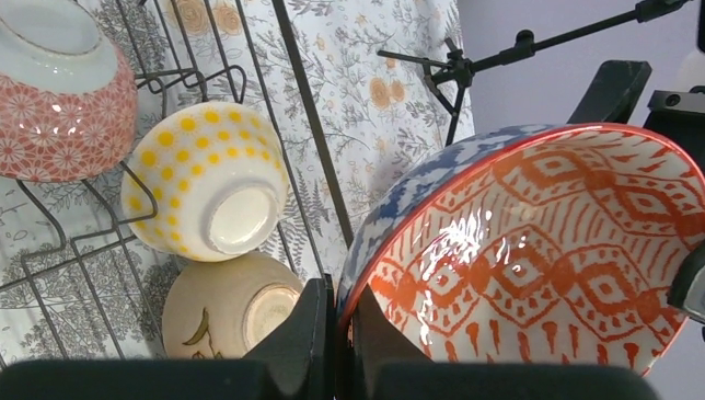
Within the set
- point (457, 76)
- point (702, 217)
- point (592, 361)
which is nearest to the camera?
point (702, 217)

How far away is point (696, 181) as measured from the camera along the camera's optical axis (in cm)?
13.6

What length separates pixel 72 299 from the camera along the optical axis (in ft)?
1.04

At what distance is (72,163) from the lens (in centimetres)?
24.9

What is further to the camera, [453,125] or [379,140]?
[453,125]

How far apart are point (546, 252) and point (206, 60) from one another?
1.140 feet

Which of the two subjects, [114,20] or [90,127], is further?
[114,20]

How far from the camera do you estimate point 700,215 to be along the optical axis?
142mm

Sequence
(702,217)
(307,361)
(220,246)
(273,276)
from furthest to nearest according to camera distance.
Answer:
(273,276) → (220,246) → (702,217) → (307,361)

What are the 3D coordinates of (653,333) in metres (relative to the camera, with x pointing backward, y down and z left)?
(-0.158, 0.046, -0.102)

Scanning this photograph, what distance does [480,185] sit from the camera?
6.31 inches

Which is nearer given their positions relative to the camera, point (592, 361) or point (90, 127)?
point (592, 361)

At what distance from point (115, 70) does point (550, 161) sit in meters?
0.23

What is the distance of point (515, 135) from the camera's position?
0.12m

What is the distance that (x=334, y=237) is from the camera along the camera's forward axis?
0.51m

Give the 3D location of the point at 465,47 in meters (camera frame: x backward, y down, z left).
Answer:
(-0.847, -0.269, -0.201)

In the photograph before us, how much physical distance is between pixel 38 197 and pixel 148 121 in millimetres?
100

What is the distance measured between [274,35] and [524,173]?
0.38m

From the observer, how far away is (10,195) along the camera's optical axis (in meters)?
0.30

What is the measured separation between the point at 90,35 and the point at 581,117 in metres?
0.25

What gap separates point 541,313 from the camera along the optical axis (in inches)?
6.94

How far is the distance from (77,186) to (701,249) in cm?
35.2

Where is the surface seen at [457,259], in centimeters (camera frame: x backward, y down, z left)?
(-17.1, 2.2, -3.8)
